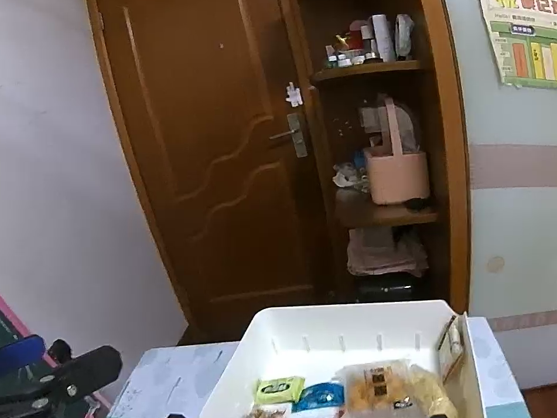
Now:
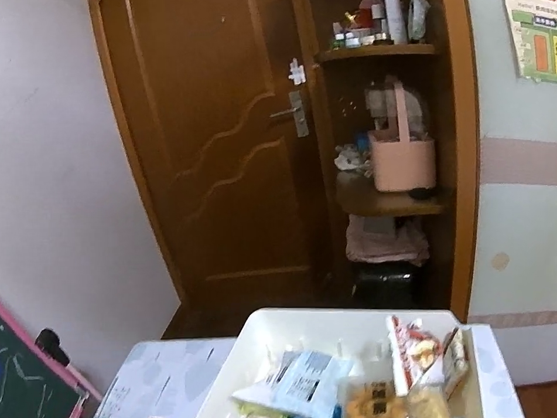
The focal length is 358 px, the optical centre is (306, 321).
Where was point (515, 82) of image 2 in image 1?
[497, 89]
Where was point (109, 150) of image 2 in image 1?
[115, 174]
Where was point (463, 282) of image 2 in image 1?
[461, 288]
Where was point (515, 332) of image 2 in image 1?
[515, 334]
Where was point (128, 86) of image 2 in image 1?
[132, 111]
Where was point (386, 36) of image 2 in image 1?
[375, 55]
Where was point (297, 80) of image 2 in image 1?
[295, 103]
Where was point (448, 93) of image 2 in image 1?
[435, 105]
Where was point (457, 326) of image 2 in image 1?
[453, 316]
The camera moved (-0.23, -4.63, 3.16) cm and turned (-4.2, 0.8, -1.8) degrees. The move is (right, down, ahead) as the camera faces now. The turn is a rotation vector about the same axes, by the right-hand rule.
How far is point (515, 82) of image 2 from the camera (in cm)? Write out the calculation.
Match in image 1: (497, 89)
Lens distortion: too large to triangulate
Estimated depth ≈ 56.7 cm
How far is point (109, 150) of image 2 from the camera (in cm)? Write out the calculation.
Match in image 1: (115, 174)
Lens distortion: too large to triangulate
Estimated depth ≈ 123.2 cm
